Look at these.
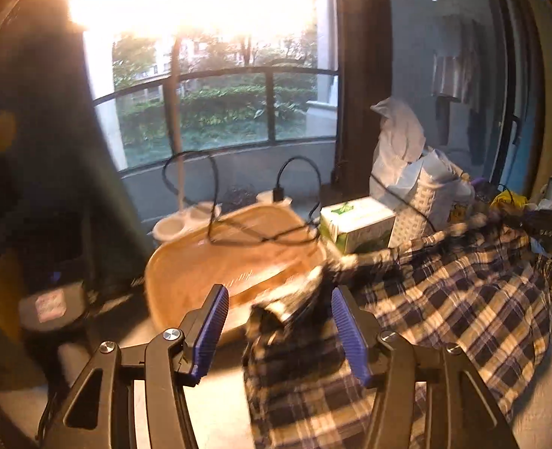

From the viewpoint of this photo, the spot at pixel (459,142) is 127.4cm away.
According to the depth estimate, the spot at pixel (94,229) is 16.6cm from the camera.
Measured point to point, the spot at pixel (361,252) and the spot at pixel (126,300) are 27.5cm apart.
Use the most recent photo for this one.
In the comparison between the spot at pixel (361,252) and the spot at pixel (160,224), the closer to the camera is the spot at pixel (361,252).
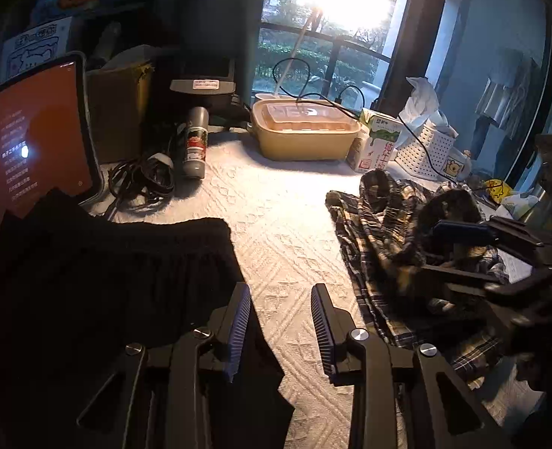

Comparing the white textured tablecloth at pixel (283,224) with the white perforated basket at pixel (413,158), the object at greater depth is the white perforated basket.
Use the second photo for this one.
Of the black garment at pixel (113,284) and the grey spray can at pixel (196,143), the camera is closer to the black garment.
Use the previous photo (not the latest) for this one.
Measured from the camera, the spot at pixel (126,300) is 23.2cm away.
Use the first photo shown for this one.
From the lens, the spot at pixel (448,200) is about 29.1cm away.
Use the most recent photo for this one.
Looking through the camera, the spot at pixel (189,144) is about 23.5cm away.
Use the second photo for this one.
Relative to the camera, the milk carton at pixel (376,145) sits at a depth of 33.9cm.
